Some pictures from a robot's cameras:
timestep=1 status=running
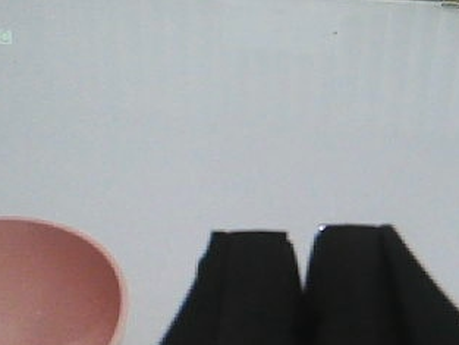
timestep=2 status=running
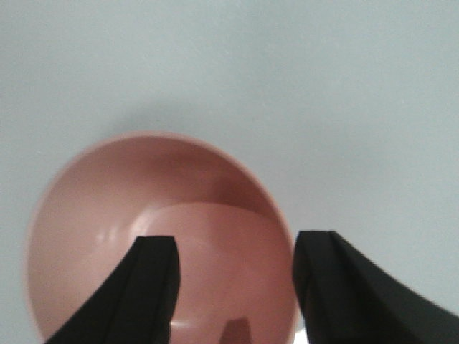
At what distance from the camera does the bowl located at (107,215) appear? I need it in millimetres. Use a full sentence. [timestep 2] The camera sees the bowl located at (107,215) at a depth of 197 millimetres.
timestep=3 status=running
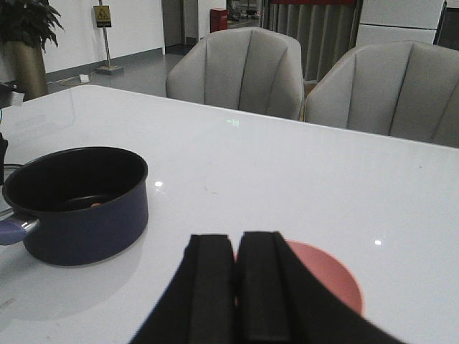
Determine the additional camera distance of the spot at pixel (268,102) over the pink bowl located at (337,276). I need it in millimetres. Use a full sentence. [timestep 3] With the pink bowl located at (337,276) set to zero depth, the spot at pixel (268,102) sits at 819 millimetres.
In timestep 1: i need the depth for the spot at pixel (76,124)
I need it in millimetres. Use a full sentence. From the lens, the spot at pixel (76,124) is about 559 millimetres away.
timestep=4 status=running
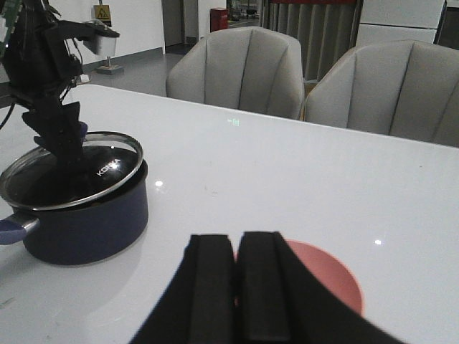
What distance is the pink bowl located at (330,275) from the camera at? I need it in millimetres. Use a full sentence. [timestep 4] The camera's distance to the pink bowl located at (330,275) comes out to 367 millimetres.
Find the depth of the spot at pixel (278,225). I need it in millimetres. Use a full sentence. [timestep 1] From where the picture was taken, the spot at pixel (278,225) is about 447 millimetres away.
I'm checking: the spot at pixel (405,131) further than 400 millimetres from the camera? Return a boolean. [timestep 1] True
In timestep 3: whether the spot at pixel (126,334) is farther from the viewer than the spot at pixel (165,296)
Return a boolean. True
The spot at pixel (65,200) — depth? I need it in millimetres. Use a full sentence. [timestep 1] Looking through the camera, the spot at pixel (65,200) is about 470 millimetres away.
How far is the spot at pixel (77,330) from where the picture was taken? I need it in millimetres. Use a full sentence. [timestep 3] From the look of it, the spot at pixel (77,330) is 353 millimetres from the camera.
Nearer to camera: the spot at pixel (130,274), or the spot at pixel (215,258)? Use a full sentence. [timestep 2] In the depth comparison of the spot at pixel (130,274) and the spot at pixel (215,258), the closer one is the spot at pixel (130,274).
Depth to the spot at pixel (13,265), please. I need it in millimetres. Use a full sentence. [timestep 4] Looking through the camera, the spot at pixel (13,265) is about 430 millimetres away.
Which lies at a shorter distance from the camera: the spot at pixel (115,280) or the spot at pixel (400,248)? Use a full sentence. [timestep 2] Comparing how far the spot at pixel (115,280) and the spot at pixel (400,248) are from the camera, the nearer is the spot at pixel (115,280).
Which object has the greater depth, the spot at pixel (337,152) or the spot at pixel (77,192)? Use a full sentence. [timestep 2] When the spot at pixel (337,152) and the spot at pixel (77,192) are compared by camera distance, the farther is the spot at pixel (337,152).
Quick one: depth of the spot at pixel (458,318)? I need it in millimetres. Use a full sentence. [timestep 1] From the lens, the spot at pixel (458,318) is about 89 millimetres away.
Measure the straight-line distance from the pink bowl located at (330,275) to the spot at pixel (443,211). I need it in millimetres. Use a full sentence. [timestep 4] The pink bowl located at (330,275) and the spot at pixel (443,211) sit about 295 millimetres from each other.
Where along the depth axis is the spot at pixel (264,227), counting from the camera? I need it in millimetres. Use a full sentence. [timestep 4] Relative to the camera, the spot at pixel (264,227) sits at a depth of 509 millimetres.
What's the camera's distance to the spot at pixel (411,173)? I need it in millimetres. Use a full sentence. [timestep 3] The estimated depth of the spot at pixel (411,173) from the camera is 656 millimetres.
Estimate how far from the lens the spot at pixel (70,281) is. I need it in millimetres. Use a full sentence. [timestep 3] Looking through the camera, the spot at pixel (70,281) is about 409 millimetres away.
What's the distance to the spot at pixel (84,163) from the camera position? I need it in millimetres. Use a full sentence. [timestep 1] The camera depth at the spot at pixel (84,163) is 508 millimetres.
